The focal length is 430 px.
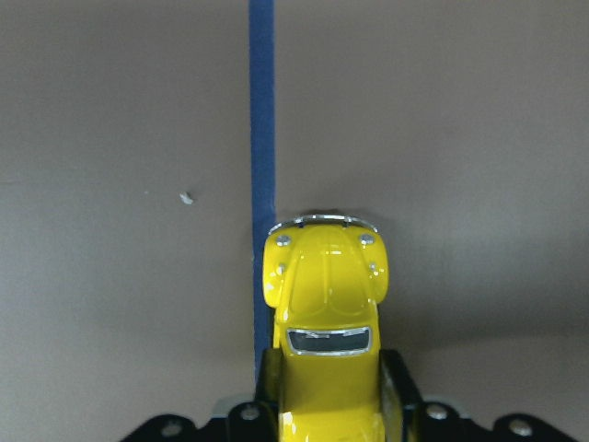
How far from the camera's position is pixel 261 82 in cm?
17.1

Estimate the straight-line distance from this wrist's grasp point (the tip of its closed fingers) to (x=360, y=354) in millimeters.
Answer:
23

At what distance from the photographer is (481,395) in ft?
0.607

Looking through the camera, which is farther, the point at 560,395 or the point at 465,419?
the point at 560,395

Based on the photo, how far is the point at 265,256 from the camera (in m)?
0.157

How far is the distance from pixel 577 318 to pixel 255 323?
137mm

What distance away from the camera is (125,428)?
0.187 meters

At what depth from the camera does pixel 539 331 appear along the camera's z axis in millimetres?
182

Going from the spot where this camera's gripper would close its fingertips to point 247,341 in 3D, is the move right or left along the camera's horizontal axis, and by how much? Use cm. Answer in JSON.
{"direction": "left", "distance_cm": 3.4}

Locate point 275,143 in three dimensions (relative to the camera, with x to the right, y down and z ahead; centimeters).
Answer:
(-0.9, -3.2, 17.3)

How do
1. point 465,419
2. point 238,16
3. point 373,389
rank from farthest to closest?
point 238,16 → point 373,389 → point 465,419

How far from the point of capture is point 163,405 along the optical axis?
0.609 feet

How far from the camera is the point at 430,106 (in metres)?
0.172

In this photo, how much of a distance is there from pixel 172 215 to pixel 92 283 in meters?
0.045

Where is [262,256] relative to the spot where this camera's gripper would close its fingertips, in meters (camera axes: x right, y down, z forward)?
(-0.027, -0.043, 0.018)

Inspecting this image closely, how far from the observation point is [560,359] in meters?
0.183

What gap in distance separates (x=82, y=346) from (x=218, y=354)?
0.059m

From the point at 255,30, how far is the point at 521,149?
118 mm

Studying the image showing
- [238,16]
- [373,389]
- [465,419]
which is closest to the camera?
[465,419]

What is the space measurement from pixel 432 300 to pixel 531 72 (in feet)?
0.331

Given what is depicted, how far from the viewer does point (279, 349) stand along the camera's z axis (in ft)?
0.493

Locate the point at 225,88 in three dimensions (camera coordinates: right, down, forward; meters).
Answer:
(-0.029, -0.054, 0.172)

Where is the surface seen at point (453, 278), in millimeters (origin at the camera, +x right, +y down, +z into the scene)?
(66, 23, 180)

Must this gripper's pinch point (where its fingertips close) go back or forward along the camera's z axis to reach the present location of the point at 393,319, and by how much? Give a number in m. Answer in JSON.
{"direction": "forward", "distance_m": 0.021}

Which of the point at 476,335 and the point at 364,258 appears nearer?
the point at 364,258

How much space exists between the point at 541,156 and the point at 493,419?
0.377 feet
